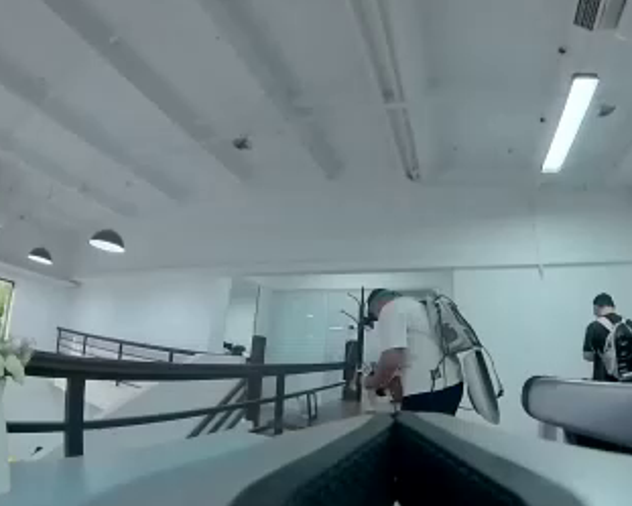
Q: what's the gap in depth from the spot at <169, 376> to the spot at <460, 220>
A: About 230 cm further away.
Q: farther from camera: the spot at <472, 35> than the spot at <586, 295>?
A: Nope.
Q: Would you say the spot at <299, 177> or the spot at <330, 352> is farther from the camera?
A: Probably the spot at <330, 352>.
Q: I want to know how far the spot at <427, 27> is from the camera.
A: Somewhere near 208 cm.
